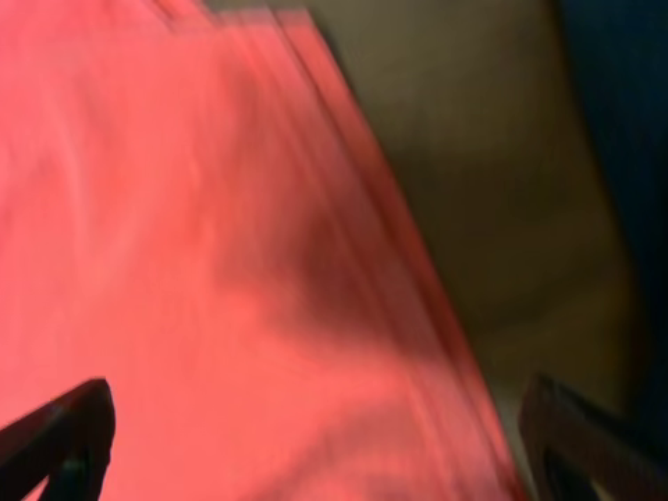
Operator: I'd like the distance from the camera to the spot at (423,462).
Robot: Roughly 6.2 inches.
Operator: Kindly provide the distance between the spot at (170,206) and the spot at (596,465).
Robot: It comes to 6.8 inches.
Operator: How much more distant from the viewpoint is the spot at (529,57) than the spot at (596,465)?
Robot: Around 4.0 inches deeper.
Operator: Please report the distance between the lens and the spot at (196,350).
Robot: Approximately 7.1 inches.
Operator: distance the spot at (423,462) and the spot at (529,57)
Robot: Around 6.1 inches, point to point.
